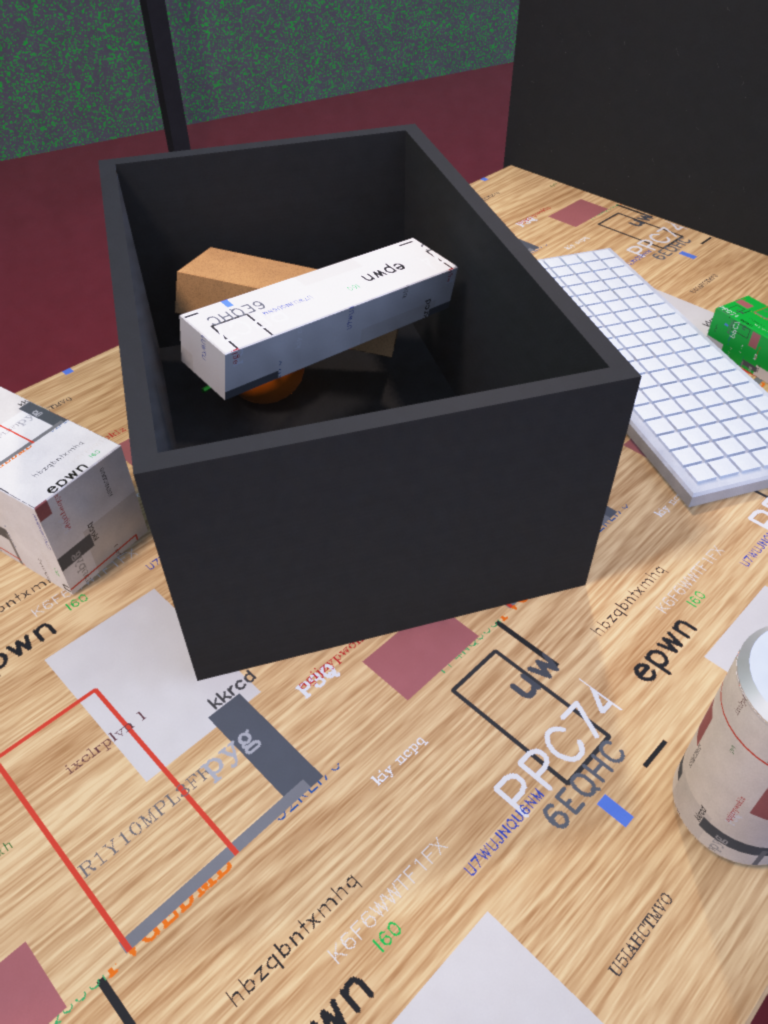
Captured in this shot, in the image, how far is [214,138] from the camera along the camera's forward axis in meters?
3.033

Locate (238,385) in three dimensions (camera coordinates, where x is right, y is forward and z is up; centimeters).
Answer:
(-9.1, 49.6, 7.9)

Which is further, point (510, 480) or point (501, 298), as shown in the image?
point (501, 298)

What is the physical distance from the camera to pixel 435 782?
438 mm

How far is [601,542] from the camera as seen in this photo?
563mm

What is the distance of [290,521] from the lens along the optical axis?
41.4cm

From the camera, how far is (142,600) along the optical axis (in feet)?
1.736

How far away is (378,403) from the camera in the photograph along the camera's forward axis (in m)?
0.674

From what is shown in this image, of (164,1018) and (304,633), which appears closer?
(164,1018)

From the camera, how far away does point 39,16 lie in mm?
2683

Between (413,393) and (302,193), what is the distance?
19.3cm

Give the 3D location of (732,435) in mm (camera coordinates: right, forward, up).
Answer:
(272, 622, 60)

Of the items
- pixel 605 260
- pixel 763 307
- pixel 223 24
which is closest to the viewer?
pixel 763 307

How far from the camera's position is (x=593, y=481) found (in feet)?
1.520

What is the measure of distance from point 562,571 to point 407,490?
5.83 inches

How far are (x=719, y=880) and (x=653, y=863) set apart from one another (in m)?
0.032

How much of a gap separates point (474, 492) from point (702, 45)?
0.639 metres
